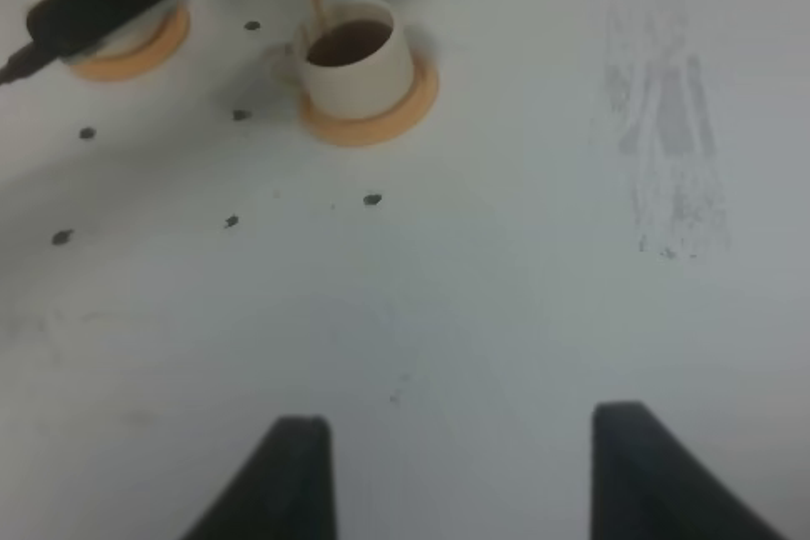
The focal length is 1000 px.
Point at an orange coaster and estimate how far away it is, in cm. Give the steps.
Location: (107, 69)
Edge pixels: (90, 79), (188, 25)
Size in the image = √((188 - 90)² + (79 - 25)²) = 112 px
True size ≈ 6.4 cm
Distance from the camera = focal length · true size / size in the image = 1000 · 6.4 / 112 = 57.1 cm
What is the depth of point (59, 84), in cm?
58.6
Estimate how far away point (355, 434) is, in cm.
39.9
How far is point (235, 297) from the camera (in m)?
0.457
